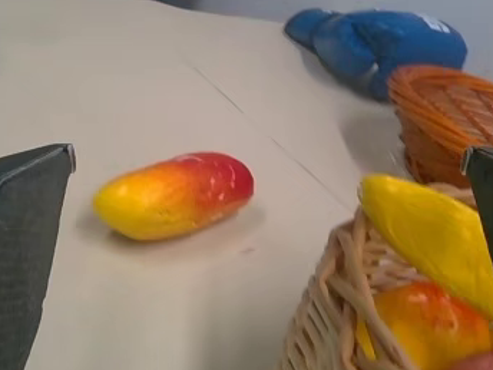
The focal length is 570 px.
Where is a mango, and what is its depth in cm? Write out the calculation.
Pixel: (174, 195)
Opposite edges: (162, 160), (187, 234)
Size in pixels = √((187 - 162)² + (234 - 160)²) = 78 px
Physical size ≈ 4.6 cm
Depth = focal length × physical size / size in pixels = 570 × 4.6 / 78 = 33.6 cm
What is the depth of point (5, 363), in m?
0.071
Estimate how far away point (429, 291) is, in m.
0.268
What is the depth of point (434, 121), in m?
0.467
